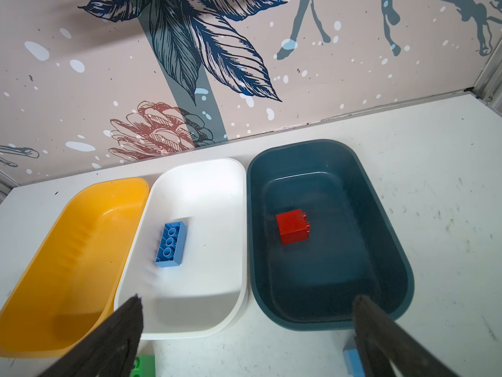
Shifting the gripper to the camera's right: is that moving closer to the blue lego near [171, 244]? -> no
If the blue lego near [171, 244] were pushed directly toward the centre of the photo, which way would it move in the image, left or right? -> right
